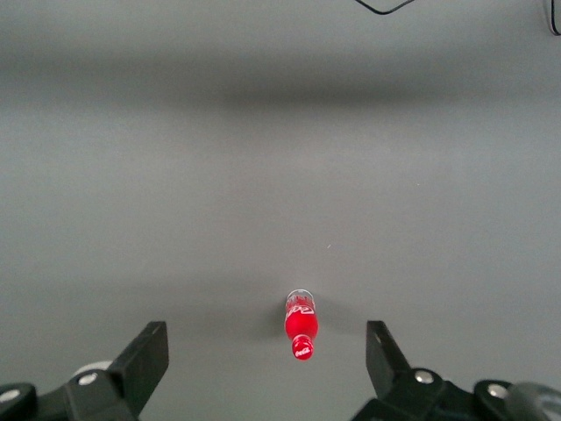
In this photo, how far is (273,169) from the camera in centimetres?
62.3

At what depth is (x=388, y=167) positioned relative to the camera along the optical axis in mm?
620

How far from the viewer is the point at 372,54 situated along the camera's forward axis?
1.982 ft

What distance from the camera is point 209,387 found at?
0.666 metres

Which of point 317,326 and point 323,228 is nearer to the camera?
point 317,326

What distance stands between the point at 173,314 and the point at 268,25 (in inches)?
21.42

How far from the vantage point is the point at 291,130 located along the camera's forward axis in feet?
2.025

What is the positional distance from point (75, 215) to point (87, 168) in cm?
8.7

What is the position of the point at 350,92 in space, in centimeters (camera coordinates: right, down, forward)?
(11.3, -20.3, 61.1)

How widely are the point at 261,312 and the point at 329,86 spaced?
0.425 meters

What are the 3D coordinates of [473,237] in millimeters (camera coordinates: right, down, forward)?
(338, 53, 630)

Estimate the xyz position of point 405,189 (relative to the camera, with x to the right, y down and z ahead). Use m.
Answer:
(0.214, -0.032, 0.622)

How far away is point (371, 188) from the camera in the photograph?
623 mm

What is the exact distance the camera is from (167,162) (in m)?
0.620

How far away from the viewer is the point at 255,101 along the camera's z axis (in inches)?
24.08

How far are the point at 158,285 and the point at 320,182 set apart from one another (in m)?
0.350

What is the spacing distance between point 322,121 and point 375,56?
14.2 cm

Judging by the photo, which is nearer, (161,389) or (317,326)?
(317,326)

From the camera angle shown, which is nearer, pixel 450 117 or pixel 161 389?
pixel 450 117

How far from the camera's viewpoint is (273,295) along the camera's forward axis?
2.100 ft

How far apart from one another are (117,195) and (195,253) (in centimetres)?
17.4
